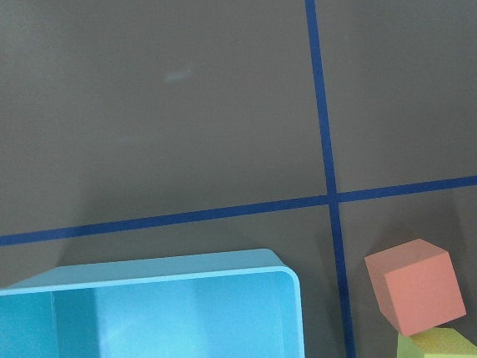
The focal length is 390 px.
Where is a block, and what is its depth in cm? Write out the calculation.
Location: (412, 274)
Opposite edges: (402, 245), (429, 328)
Size in pixels = √((429 - 402)² + (328 - 245)²) = 87 px
Physical size ≈ 8.0 cm
Depth = focal length × physical size / size in pixels = 390 × 8.0 / 87 = 35.9 cm
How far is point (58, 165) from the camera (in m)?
0.39
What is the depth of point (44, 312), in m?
0.37
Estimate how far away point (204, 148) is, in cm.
39.6
